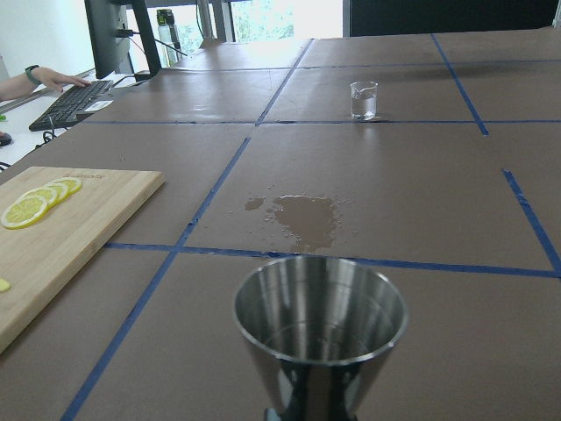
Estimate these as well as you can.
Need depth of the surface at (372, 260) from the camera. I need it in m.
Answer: 0.43 m.
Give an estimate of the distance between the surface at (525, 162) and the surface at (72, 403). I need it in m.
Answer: 0.61 m.
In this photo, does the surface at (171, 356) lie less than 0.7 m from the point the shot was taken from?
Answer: Yes.
